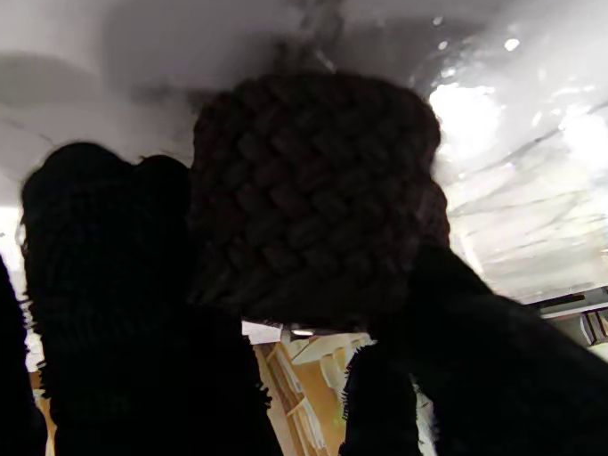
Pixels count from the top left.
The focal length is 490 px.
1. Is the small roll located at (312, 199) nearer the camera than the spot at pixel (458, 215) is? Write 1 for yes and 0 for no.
1
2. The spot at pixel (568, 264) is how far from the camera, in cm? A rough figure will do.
approximately 47 cm
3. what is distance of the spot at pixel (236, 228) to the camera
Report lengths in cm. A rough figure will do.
approximately 8 cm
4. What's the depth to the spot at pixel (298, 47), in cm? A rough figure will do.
approximately 8 cm
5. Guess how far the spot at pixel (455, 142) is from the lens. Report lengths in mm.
approximately 140 mm
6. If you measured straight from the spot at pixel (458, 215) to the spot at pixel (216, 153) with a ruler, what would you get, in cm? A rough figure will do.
approximately 16 cm
